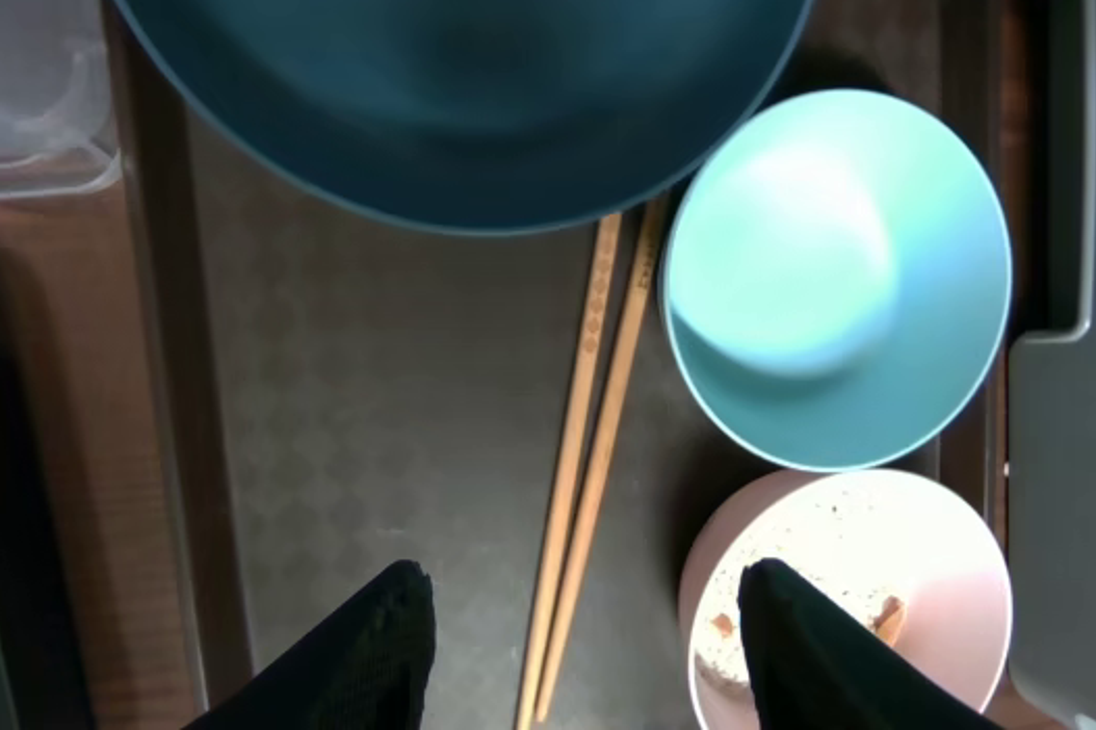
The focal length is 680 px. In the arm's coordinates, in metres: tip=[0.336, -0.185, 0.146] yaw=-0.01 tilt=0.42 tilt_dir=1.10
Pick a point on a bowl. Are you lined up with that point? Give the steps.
Bowl: at (837, 285)
Spot straight below the gripper: (495, 417)
Offset right in the image ≈ 0.131 m
Offset up in the image ≈ 0.049 m
Image right, in the arm's axes = (cos(yaw), sin(yaw)) = (cos(-0.01), sin(-0.01)) = (1.000, -0.010)
Image up, in the arm's axes = (-sin(yaw), cos(yaw)) = (0.010, 1.000)
Move = offset right × image right + offset up × image up = 0.131 × (1.000, -0.010) + 0.049 × (0.010, 1.000) = (0.131, 0.048) m
Goal = tip + move = (0.336, -0.185) + (0.131, 0.048) = (0.467, -0.137) m
Distance to move = √(0.131² + 0.048²) = 0.140 m
Lined up (within 0.02 m)? 0.140 ≥ 0.02, so no
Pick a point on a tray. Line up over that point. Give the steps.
Tray: at (360, 342)
Spot straight below the gripper: (495, 417)
Offset right in the image ≈ -0.046 m
Offset up in the image ≈ 0.028 m
Image right, in the arm's axes = (cos(yaw), sin(yaw)) = (cos(-0.01), sin(-0.01)) = (1.000, -0.010)
Image up, in the arm's axes = (-sin(yaw), cos(yaw)) = (0.010, 1.000)
Move = offset right × image right + offset up × image up = -0.046 × (1.000, -0.010) + 0.028 × (0.010, 1.000) = (-0.046, 0.028) m
Goal = tip + move = (0.336, -0.185) + (-0.046, 0.028) = (0.290, -0.157) m
Distance to move = √((-0.046)² + 0.028²) = 0.054 m
Lined up before moving (within 0.02 m)? 0.054 ≥ 0.02, so no
